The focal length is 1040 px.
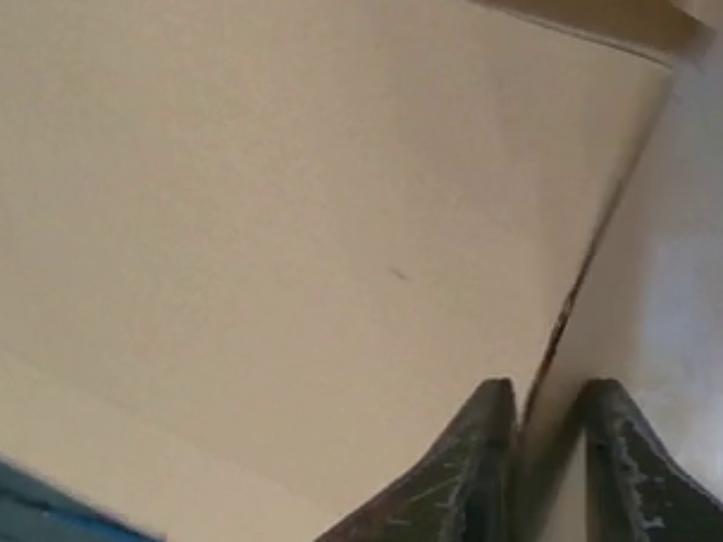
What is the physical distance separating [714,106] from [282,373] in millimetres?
126

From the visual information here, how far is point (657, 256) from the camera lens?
0.231 meters

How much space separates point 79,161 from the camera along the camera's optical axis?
251mm

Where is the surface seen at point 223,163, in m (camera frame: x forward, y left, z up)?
(0.223, 0.027, 0.022)

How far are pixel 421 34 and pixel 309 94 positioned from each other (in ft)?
0.099

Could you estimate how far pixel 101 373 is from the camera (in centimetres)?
32.3

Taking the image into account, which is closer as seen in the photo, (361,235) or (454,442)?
(454,442)

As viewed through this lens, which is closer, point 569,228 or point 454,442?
point 454,442

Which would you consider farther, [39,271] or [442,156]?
[39,271]

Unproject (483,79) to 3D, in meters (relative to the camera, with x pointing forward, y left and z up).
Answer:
(0.174, -0.021, 0.032)

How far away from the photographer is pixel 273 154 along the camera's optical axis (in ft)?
0.697

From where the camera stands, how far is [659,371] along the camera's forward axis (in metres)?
0.248

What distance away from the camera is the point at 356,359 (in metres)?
0.245

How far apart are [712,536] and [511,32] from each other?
0.334 feet

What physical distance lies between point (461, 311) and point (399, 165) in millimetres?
35

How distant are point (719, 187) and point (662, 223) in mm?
17

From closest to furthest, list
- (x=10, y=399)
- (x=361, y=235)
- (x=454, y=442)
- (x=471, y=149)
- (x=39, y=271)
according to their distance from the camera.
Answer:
(x=454, y=442) < (x=471, y=149) < (x=361, y=235) < (x=39, y=271) < (x=10, y=399)

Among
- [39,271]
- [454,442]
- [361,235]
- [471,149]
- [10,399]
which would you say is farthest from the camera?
[10,399]

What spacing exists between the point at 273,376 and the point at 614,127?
0.131 metres

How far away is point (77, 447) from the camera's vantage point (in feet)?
1.202

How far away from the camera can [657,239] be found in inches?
9.00

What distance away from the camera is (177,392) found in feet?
0.996

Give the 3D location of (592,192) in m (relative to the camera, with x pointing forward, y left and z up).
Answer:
(0.177, -0.041, 0.014)
